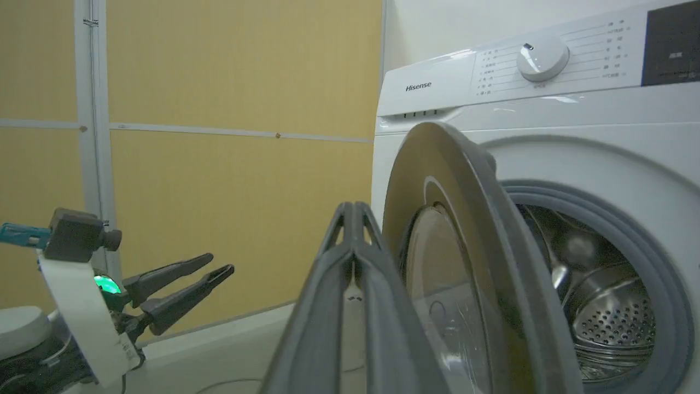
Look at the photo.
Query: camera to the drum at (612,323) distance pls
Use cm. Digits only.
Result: 31.1
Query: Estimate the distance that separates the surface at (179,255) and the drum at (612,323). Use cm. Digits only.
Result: 101.9
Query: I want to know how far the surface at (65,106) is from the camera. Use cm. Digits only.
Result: 64.5
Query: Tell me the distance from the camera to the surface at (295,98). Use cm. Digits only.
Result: 97.7
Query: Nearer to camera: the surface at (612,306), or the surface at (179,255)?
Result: surface at (612,306)
